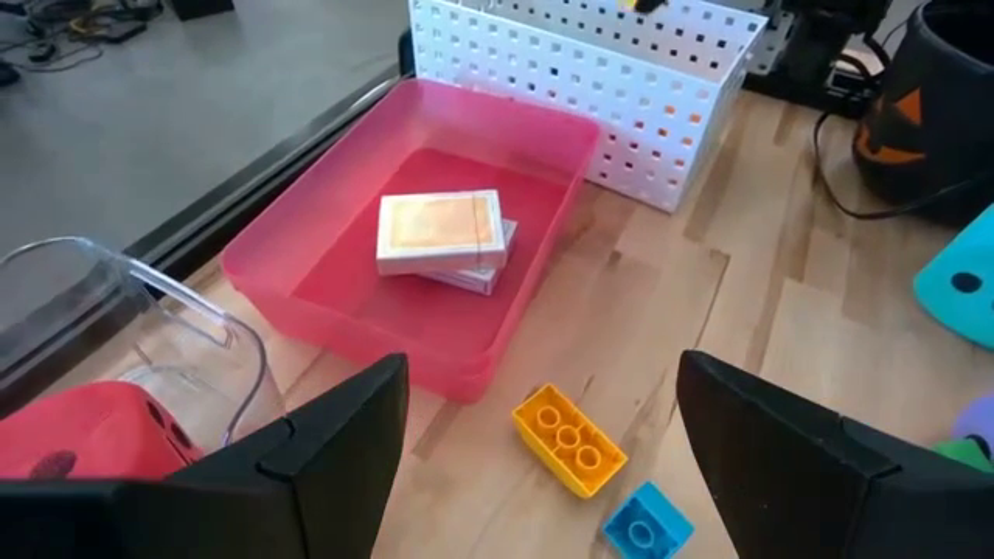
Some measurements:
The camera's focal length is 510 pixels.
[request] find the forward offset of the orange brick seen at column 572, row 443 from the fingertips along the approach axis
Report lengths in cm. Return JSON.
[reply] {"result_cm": 14.8}
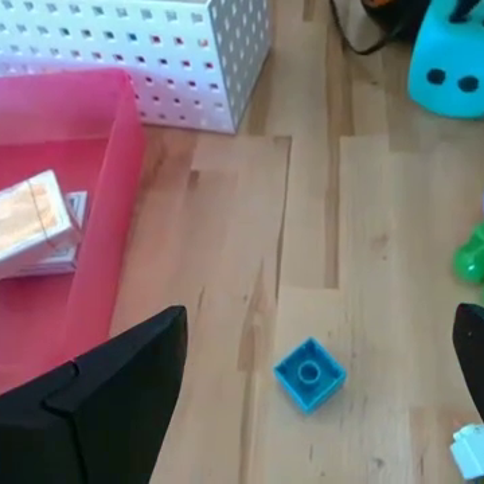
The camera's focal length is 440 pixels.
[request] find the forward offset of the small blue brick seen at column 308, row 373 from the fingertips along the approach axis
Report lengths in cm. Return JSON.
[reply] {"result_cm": 12.9}
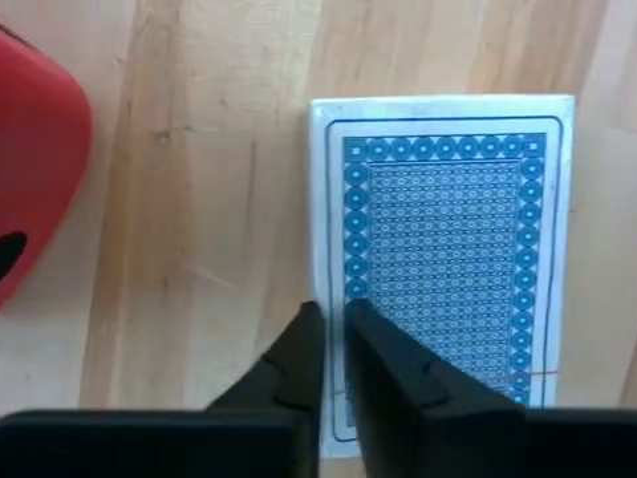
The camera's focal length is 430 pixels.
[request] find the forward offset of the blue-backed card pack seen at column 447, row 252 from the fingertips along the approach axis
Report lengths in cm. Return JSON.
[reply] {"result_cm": 0.7}
